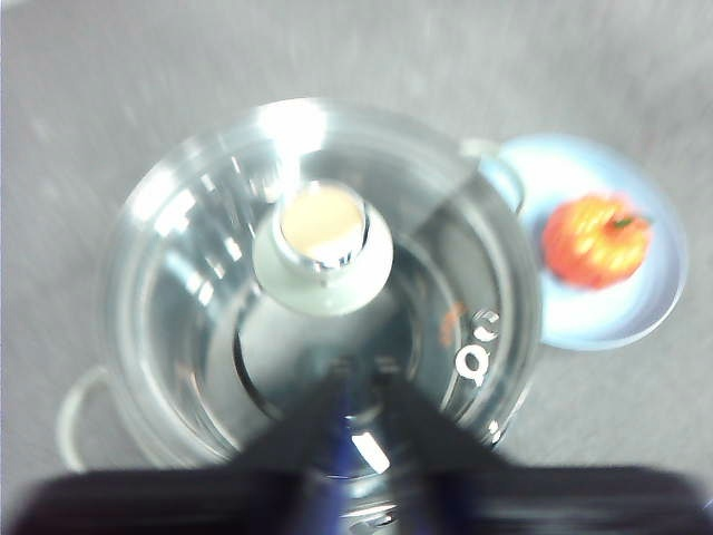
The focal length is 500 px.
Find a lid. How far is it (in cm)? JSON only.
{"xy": [315, 233], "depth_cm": 22.8}
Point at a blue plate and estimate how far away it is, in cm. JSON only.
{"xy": [560, 167], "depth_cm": 48.8}
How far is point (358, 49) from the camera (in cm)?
55.0
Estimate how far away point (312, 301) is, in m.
0.242
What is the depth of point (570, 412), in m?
0.391
